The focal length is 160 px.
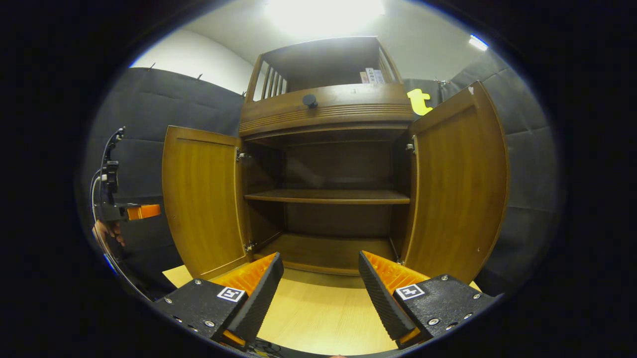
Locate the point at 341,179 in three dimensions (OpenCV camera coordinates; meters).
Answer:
(0.104, -0.017, 0.766)

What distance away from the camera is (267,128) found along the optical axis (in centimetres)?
46.3

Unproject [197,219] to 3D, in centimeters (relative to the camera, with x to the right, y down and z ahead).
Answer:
(-34.7, 11.6, 34.6)

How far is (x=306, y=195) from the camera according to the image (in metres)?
0.504

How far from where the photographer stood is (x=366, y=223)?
764 mm

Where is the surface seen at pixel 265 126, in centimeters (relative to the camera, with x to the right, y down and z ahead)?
(-17.7, -20.6, 46.6)

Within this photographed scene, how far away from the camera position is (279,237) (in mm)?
764

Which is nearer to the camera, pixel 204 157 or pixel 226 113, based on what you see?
pixel 204 157

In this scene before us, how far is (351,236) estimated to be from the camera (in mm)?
787

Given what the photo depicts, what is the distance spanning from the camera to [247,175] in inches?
21.17

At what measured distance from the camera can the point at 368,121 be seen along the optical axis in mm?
390

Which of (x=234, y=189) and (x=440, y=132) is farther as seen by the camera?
(x=234, y=189)

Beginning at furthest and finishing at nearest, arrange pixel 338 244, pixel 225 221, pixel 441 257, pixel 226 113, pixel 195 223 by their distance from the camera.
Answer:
pixel 226 113
pixel 338 244
pixel 225 221
pixel 195 223
pixel 441 257

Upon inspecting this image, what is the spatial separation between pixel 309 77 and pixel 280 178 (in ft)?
2.281

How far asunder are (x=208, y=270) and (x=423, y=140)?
73.1 centimetres

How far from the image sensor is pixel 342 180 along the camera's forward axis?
764 mm

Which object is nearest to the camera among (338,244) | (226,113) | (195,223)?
(195,223)

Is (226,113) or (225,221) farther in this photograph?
(226,113)

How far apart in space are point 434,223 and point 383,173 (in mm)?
473

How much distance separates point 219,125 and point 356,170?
1.122 m

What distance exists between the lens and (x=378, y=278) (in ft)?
0.292

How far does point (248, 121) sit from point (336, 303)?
77.8cm

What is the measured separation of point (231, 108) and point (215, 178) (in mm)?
1099
